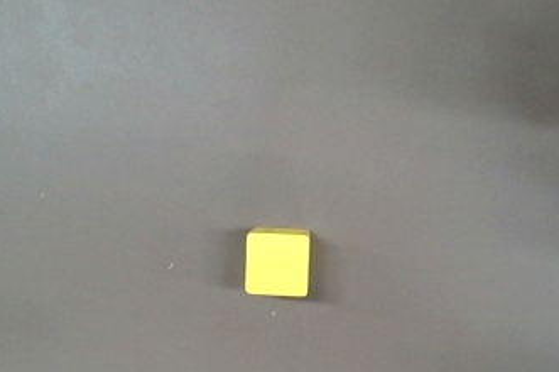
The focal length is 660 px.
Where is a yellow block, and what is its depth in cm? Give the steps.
Pixel: (277, 252)
Edges: (276, 294), (279, 228)
Size in the image = √((279 − 276)² + (294 − 228)²) = 66 px
Real size ≈ 5.3 cm
Depth = focal length × real size ÷ size in the image = 660 × 5.3 ÷ 66 = 53.0 cm
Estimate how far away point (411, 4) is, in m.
0.541
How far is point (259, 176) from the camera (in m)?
0.565
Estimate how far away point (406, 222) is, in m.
0.558
